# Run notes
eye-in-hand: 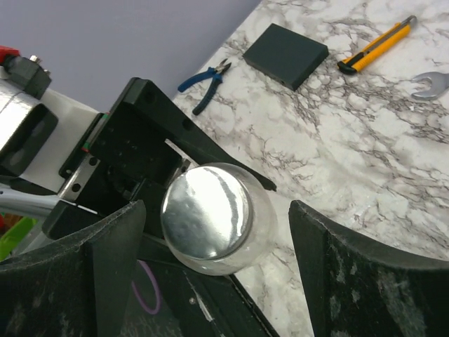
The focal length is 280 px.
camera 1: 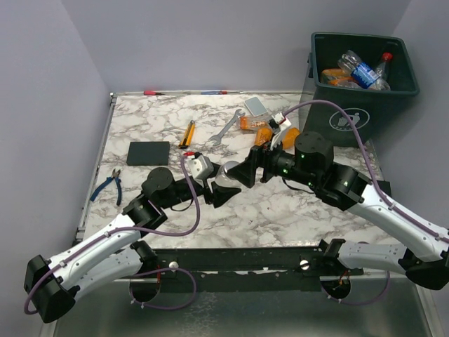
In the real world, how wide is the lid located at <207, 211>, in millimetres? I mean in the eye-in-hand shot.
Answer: 52
